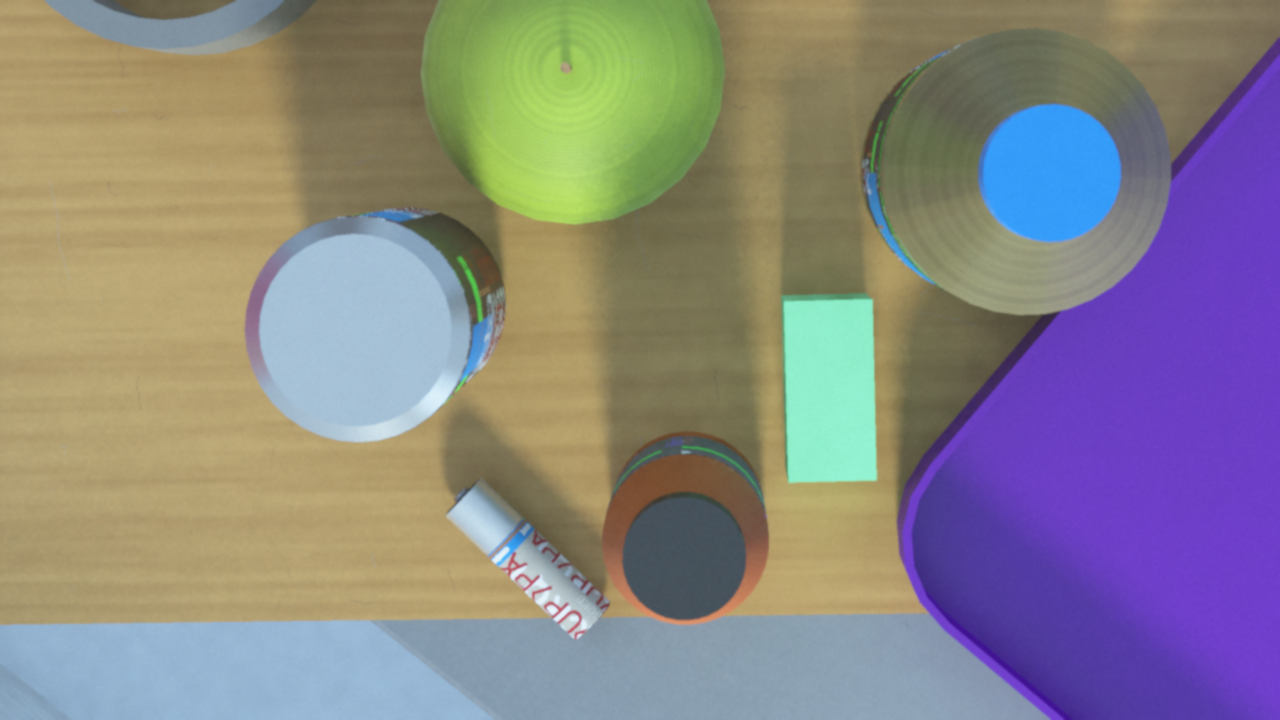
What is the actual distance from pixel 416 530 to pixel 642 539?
0.129 meters

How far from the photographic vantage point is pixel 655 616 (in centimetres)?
77.9

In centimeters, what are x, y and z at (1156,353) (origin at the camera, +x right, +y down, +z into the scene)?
(14.1, -0.2, 84.8)

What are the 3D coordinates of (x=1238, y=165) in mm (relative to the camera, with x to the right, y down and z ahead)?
(163, -53, 844)

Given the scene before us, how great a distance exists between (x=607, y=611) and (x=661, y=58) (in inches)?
6.53

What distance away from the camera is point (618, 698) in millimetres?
861

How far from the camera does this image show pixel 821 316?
0.817 meters

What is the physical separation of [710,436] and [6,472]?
0.196 metres

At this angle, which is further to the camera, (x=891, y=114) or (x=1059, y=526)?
(x=1059, y=526)

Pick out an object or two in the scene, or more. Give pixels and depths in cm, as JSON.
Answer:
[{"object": "block", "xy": [828, 387], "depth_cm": 81.8}, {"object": "battery", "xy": [527, 558], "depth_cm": 84.5}]

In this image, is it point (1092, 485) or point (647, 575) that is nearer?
point (647, 575)

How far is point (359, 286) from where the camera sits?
0.721 m

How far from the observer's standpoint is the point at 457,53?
2.582ft

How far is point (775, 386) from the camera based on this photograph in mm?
854

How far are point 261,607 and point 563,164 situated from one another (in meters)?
0.165

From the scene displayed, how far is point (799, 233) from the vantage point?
0.851 m

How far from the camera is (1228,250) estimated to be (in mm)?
846

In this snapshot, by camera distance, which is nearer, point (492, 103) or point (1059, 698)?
point (492, 103)
